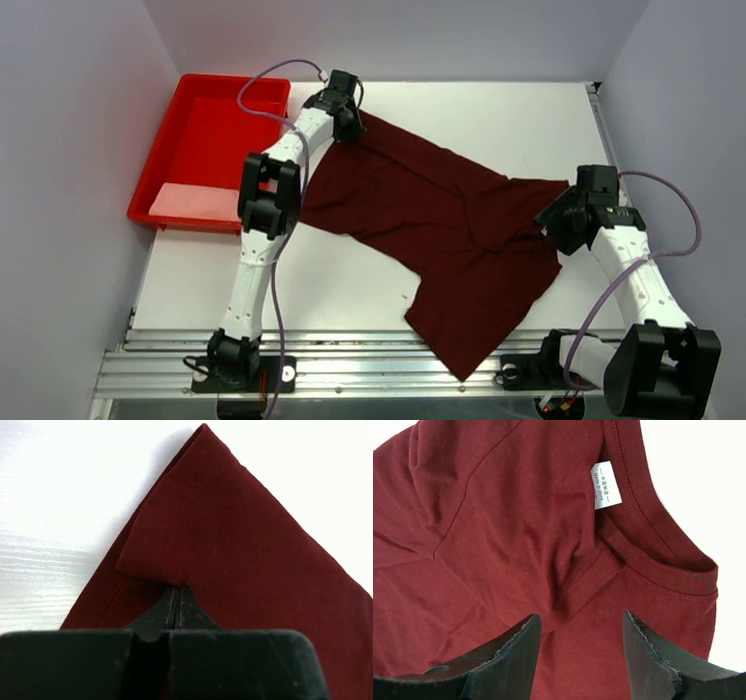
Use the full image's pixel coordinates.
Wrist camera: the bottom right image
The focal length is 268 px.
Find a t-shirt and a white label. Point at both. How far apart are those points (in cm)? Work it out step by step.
T-shirt: pixel (508, 521), depth ≈ 22.4 cm
White label: pixel (606, 485), depth ≈ 19.1 cm
Gap across the image ≈ 8.2 cm
Depth gap = 22.4 − 19.1 = 3.3 cm
Straight-line distance = √(gap across the image² + depth gap²) = √(8.2² + 3.3²) = 8.8 cm
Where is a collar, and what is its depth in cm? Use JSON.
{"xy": [663, 555], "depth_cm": 20.0}
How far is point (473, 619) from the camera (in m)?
0.303
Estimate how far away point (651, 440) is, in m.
0.178
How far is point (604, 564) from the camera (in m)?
0.215
